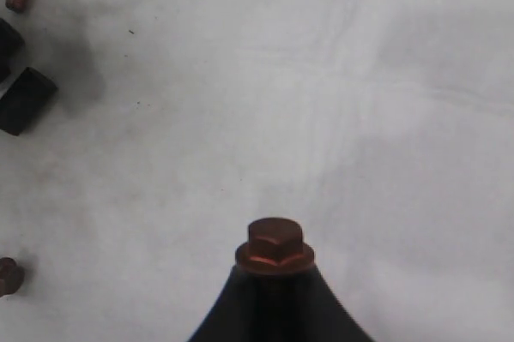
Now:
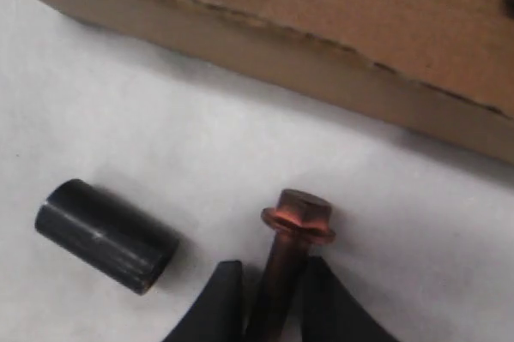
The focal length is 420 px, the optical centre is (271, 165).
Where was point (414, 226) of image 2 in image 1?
out of view
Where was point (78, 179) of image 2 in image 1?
out of view
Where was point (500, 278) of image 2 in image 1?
out of view
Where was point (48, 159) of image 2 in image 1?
out of view
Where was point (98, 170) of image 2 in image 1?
out of view
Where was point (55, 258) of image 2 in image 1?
out of view
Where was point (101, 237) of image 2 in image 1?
out of view
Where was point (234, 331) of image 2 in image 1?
on the gripper
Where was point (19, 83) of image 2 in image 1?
out of view
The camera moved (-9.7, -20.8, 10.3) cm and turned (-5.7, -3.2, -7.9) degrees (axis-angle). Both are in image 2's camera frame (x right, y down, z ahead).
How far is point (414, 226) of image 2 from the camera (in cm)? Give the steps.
Match in image 1: out of view, so can't triangulate
Estimated depth ≈ 12.0 cm
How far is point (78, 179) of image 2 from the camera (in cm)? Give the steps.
Match in image 1: out of view, so can't triangulate
Estimated depth ≈ 12.0 cm
